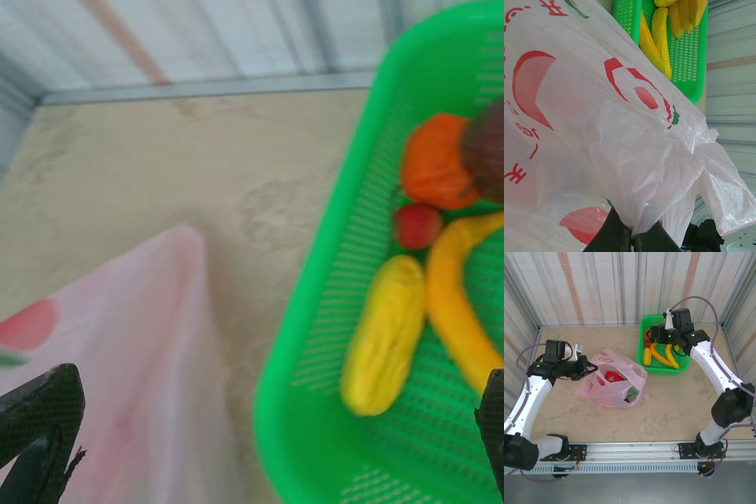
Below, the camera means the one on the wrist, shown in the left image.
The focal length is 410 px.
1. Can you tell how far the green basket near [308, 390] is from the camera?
Around 28.7 centimeters.
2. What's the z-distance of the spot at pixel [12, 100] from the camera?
Around 74.0 centimeters.
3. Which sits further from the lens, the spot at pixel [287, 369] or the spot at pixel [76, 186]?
The spot at pixel [76, 186].
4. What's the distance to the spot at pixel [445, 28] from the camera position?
Around 30.4 centimeters.
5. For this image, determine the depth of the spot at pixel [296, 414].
Around 27.4 centimeters.
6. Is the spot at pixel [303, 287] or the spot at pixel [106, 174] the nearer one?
The spot at pixel [303, 287].
